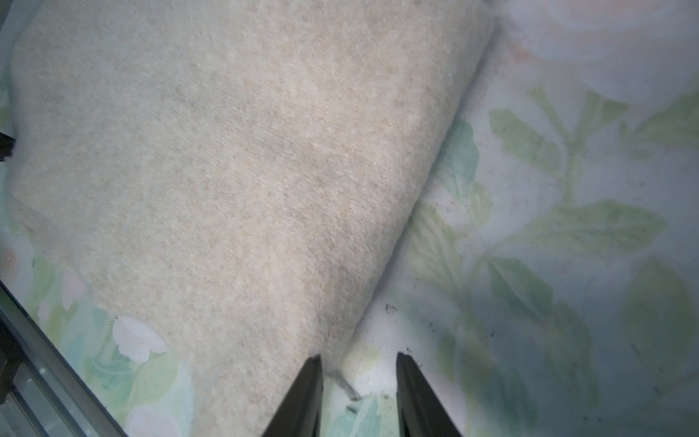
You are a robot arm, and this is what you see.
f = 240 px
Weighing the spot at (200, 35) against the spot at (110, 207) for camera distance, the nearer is the spot at (200, 35).
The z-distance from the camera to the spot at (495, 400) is 12 cm.
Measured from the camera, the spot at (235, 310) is 14 cm away.
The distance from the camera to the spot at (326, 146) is 13 cm.
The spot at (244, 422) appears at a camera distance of 13 cm.
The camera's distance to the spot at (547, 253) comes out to 13 cm.
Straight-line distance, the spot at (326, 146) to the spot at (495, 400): 15 cm.
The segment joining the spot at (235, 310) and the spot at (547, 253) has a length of 17 cm.
